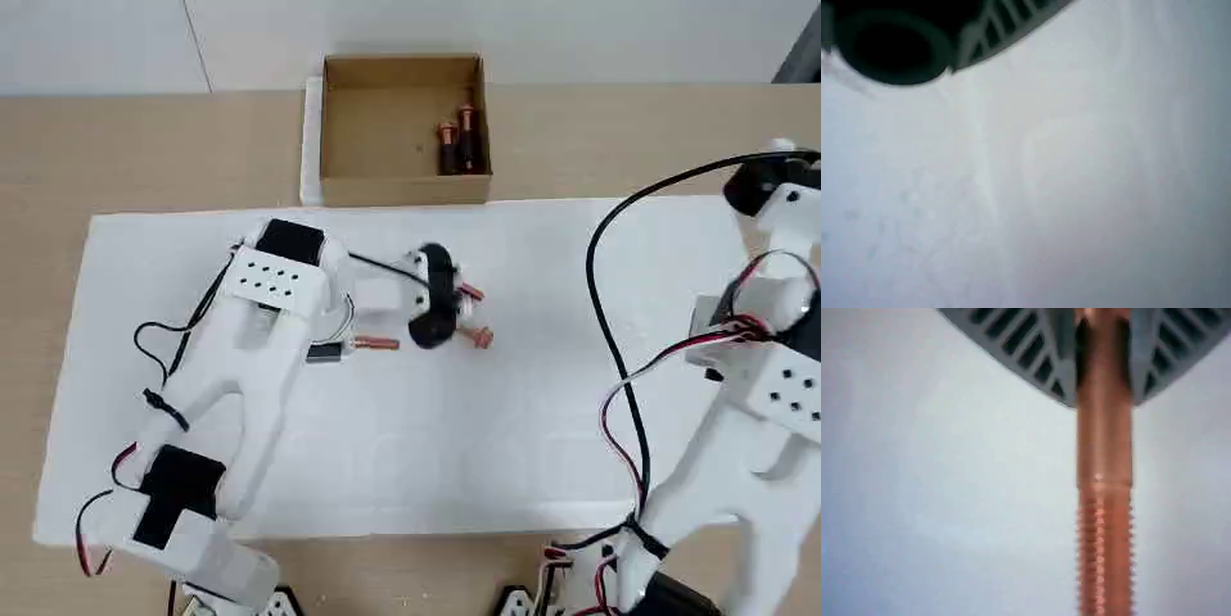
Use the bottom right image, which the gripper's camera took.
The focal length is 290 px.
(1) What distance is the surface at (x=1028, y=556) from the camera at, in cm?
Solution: 20.7 centimeters
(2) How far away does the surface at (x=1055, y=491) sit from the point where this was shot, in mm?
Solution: 184 millimeters
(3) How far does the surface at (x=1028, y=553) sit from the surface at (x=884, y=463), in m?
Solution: 0.112 meters
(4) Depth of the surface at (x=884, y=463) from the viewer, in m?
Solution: 0.171 meters
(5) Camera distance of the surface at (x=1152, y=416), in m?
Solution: 0.162 meters
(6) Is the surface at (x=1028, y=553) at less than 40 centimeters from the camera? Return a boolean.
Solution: true
